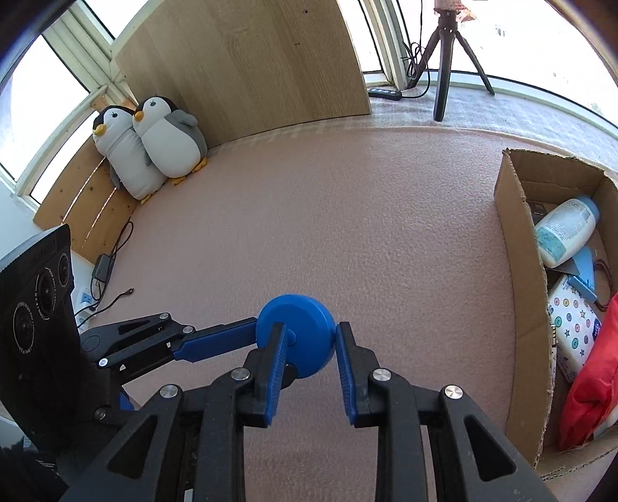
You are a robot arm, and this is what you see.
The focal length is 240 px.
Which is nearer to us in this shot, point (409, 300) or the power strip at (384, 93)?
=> Point (409, 300)
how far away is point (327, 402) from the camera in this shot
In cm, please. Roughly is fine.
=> Approximately 17 cm
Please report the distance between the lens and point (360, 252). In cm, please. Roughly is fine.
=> Approximately 22 cm
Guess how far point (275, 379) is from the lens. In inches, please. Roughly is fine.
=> Approximately 3 in
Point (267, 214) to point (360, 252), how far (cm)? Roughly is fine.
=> Approximately 14 cm
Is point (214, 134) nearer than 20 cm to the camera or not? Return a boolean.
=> False
